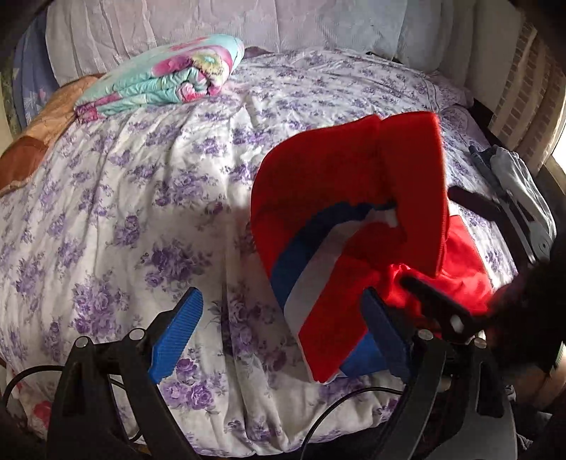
> How far does the spot at pixel (294, 310) lie from the point of view of this shot (mm)? Roughly is fine.
144 millimeters.
> Estimate the true distance between the spot at pixel (151, 344) and the spot at pixel (244, 121). (Unit: mm) Roughly is fine.
376 millimeters.
> Could you tell me how far apart the spot at pixel (257, 63) and the spot at pixel (147, 310) really are (mm)? Roughly is fine.
792 millimeters.
> Given 40 millimeters, is the spot at pixel (151, 344) nearer the camera than that?
No.
> Range to the spot at pixel (147, 310) (mm)? Roughly is fine.
143 millimeters.
> depth of the spot at pixel (144, 305)
(Unit: mm) Roughly is fine.
146 millimeters.
> Is the camera more than 400 millimeters away from the spot at pixel (257, 63)?
Yes.
> The spot at pixel (244, 121) further away than the spot at pixel (394, 156)?
Yes.
